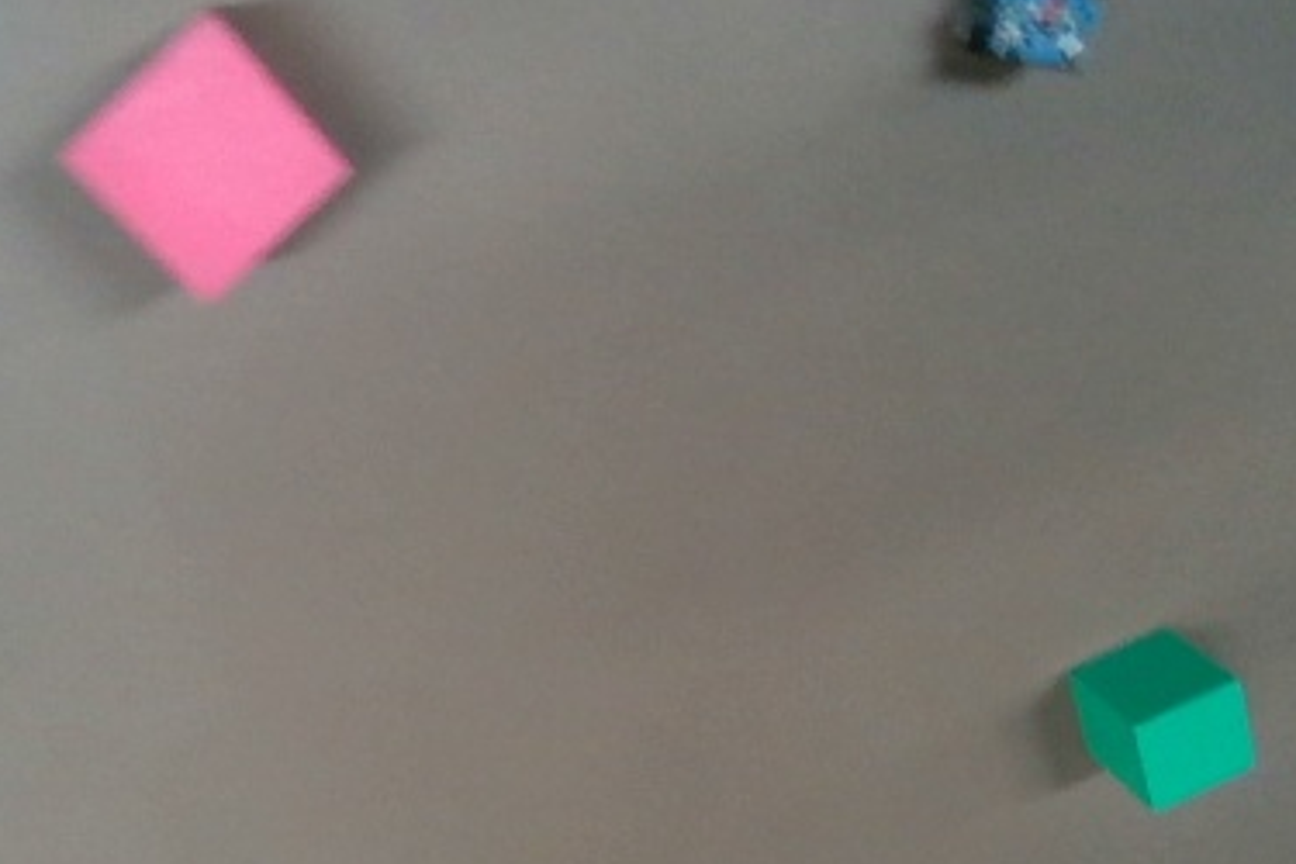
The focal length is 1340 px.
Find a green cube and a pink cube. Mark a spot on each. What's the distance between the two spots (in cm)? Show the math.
Green cube: at (1159, 703), depth ~ 55.8 cm
Pink cube: at (209, 164), depth ~ 39.2 cm
Gap in the image plane ~ 40.4 cm
Depth gap = 55.8 - 39.2 = 16.6 cm
Straight-line distance = sqrt(gap in the image plane**2 + depth gap**2) = sqrt(40.4**2 + 16.6**2) = 43.7 cm
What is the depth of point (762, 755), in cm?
58.4
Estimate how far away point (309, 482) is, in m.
0.499
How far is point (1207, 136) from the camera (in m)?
0.505
